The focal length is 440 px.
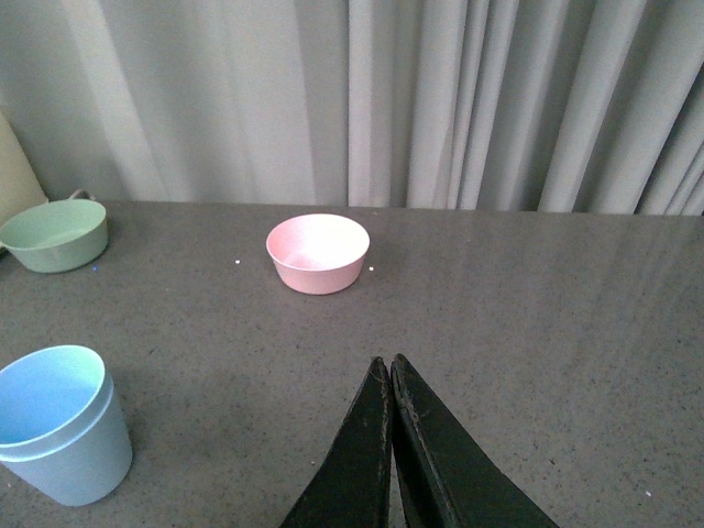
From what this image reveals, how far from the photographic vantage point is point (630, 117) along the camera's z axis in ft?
1.933

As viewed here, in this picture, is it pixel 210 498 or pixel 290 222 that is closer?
pixel 210 498

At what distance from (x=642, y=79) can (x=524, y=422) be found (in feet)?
1.574

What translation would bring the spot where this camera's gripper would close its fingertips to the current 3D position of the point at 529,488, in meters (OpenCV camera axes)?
(0.124, 0.141, 0.223)

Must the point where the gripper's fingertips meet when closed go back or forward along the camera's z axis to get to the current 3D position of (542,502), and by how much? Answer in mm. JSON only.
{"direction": "forward", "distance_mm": 215}

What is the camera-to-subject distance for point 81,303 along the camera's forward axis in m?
0.493

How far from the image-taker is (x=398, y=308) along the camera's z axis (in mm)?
489

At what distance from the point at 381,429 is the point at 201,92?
63.5 cm

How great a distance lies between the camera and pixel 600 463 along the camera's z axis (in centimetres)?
34.0

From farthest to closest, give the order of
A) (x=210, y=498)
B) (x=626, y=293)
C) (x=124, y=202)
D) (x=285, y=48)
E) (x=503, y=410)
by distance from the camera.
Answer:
(x=124, y=202) > (x=285, y=48) > (x=626, y=293) > (x=503, y=410) > (x=210, y=498)

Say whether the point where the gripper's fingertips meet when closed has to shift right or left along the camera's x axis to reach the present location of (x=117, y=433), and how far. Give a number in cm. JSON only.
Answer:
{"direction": "left", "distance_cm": 17.2}

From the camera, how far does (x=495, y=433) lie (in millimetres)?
361

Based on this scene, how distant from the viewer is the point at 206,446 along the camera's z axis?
349mm

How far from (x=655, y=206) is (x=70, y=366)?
758mm

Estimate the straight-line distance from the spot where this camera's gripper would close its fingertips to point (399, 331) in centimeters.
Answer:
36.2

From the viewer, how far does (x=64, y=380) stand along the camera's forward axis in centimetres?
31.5

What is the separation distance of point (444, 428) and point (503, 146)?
24.80 inches

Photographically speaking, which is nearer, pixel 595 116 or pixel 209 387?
pixel 209 387

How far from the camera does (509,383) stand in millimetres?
404

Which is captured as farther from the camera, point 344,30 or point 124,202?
point 124,202

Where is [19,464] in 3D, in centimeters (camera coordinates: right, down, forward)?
(-19.9, 11.7, 25.9)

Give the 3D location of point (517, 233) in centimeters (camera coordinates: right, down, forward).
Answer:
(23.5, -5.1, 62.3)

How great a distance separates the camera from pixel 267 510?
30.9 cm

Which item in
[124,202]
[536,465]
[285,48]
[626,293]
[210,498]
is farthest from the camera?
[124,202]

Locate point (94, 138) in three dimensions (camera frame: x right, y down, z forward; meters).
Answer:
(-0.389, -0.198, 0.654)

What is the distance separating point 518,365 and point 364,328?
156mm

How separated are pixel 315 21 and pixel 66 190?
0.496 m
